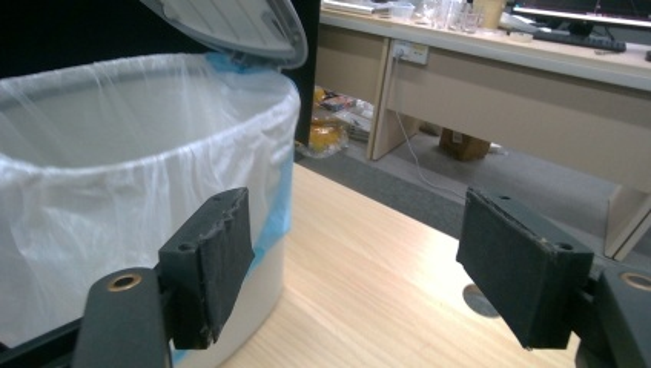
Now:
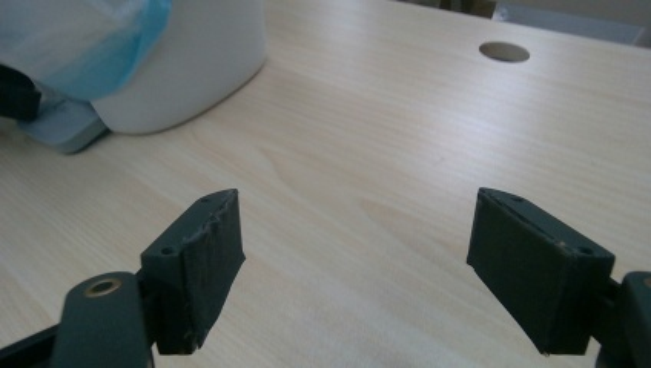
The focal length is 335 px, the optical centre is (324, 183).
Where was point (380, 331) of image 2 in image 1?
out of view
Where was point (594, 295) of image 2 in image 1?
on the gripper
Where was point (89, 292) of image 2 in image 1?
on the gripper
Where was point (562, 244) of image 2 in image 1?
on the gripper
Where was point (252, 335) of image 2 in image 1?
out of view
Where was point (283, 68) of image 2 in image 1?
[293, 301]
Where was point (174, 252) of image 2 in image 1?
on the gripper
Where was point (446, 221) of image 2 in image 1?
out of view
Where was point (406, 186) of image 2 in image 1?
out of view
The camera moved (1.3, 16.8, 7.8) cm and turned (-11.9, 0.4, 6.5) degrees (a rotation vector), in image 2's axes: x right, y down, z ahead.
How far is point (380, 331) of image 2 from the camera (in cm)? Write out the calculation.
In image 1: out of view, so can't triangulate
Estimated depth: about 15.5 cm
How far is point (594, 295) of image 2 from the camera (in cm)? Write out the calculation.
In image 1: it moves with the camera, so can't triangulate
Estimated depth: about 6.6 cm
